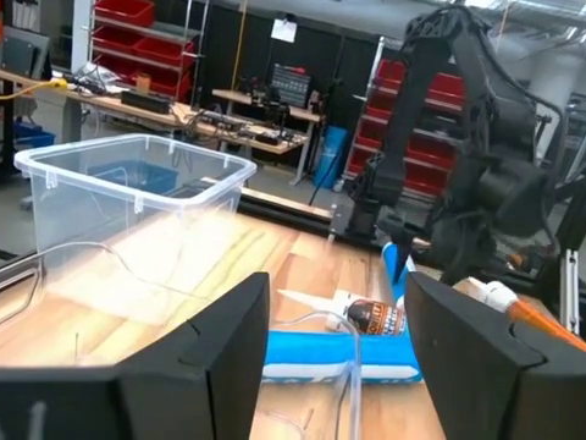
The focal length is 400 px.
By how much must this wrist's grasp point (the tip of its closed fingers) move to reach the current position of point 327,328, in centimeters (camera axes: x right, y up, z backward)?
(3.1, -11.5, -38.4)

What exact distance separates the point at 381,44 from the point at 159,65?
244.2cm

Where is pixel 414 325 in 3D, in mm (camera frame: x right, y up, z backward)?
(30, -26, -97)

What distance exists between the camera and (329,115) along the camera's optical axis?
14.737ft

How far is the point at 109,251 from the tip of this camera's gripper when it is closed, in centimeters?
34.6

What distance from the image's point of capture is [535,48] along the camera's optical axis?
165.69 inches

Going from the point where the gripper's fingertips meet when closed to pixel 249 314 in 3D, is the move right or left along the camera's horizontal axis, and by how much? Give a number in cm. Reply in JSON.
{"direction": "left", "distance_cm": 2.2}

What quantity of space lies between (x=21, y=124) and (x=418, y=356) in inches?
135.75

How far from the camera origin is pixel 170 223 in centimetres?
37.4

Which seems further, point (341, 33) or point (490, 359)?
point (341, 33)

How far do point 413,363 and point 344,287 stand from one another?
0.215 metres

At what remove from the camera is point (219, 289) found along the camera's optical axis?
20.58 inches

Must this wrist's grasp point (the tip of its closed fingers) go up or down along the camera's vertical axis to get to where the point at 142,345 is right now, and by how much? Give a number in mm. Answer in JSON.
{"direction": "down", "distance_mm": 103}

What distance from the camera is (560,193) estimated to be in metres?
0.684

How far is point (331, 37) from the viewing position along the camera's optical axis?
4368mm

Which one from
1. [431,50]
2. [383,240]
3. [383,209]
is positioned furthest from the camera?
[383,240]

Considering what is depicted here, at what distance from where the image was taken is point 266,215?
2.657 ft

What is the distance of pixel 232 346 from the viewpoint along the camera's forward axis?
0.068 m

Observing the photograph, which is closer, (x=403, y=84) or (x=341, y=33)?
(x=403, y=84)

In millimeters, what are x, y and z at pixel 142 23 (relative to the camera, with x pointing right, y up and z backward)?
(-1660, 2157, -4385)

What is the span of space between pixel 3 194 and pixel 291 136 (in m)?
1.957

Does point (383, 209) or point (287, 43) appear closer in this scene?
point (383, 209)

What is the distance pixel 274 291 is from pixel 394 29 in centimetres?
456.3

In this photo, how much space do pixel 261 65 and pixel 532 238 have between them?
177.10 inches

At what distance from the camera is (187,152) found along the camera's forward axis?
58.9 centimetres

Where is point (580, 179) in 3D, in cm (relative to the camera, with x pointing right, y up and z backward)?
(50.2, 7.1, -67.1)

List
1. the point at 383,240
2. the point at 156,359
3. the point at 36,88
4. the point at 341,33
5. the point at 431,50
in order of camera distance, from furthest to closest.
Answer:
1. the point at 341,33
2. the point at 36,88
3. the point at 383,240
4. the point at 431,50
5. the point at 156,359
